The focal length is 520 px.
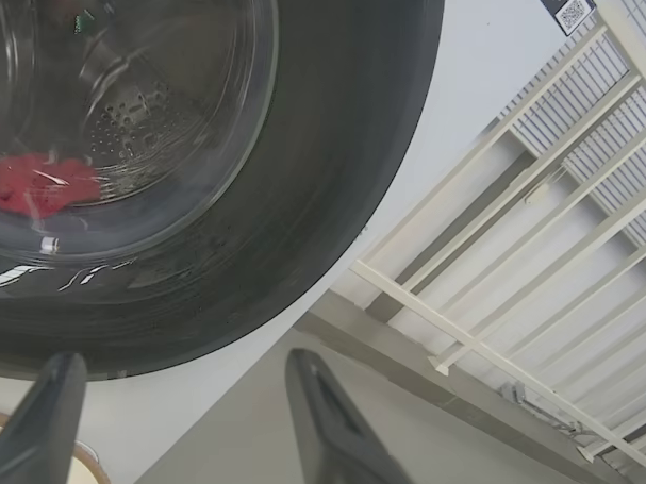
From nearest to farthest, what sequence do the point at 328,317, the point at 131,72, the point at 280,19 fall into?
the point at 280,19 → the point at 131,72 → the point at 328,317

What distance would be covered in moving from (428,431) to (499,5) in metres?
1.49

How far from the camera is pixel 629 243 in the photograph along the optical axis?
199.7 cm

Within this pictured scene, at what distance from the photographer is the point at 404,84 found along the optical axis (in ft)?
1.18

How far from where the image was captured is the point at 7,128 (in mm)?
408

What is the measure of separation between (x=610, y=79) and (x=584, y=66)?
9.5 cm

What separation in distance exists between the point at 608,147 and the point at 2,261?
5.909ft

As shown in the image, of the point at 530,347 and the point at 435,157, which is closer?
the point at 435,157

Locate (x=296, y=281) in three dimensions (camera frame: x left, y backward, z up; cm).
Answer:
(2.0, -41.1, -3.1)

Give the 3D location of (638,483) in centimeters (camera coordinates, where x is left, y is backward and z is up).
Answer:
(-144.7, -264.2, -112.9)

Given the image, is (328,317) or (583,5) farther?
(328,317)

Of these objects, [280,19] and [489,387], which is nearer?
[280,19]

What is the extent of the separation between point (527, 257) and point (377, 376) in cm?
64.5

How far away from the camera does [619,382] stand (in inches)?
93.79

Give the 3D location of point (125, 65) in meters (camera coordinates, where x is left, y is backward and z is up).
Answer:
(0.154, -0.407, 0.141)

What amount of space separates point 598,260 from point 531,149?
52.3 centimetres

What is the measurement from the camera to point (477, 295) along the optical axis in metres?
1.98

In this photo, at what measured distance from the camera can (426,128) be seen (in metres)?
0.45

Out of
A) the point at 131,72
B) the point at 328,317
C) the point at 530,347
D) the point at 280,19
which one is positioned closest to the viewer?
the point at 280,19

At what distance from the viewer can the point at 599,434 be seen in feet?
7.93

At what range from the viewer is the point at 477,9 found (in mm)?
411

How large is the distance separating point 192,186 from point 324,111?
0.11 metres

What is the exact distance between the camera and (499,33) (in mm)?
426
